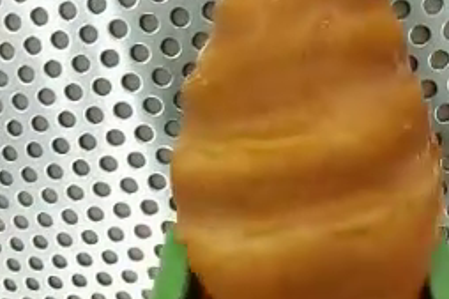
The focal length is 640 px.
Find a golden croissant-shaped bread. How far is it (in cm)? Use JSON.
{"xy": [306, 172], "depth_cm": 11.5}
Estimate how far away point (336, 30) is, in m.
0.119
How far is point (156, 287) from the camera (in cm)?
11.6
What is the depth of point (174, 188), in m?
0.126
